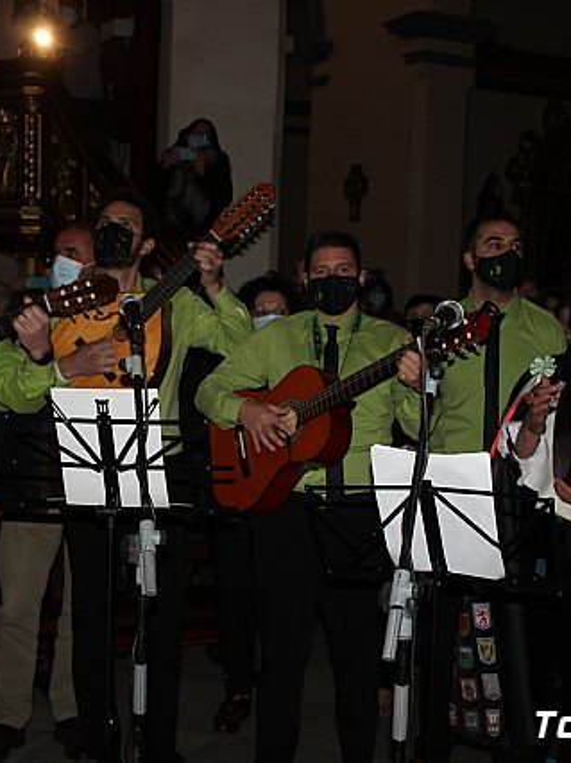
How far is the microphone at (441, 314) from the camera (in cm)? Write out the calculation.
Edges: (424, 320), (465, 320)
Physical size parallel to the image plane ≈ 11.1 cm
Size in the image = 465 − 424 = 41 px
Focal length ≈ 1310 px
Depth = focal length × physical size / size in the image = 1310 × 11.1 / 41 = 354.7 cm
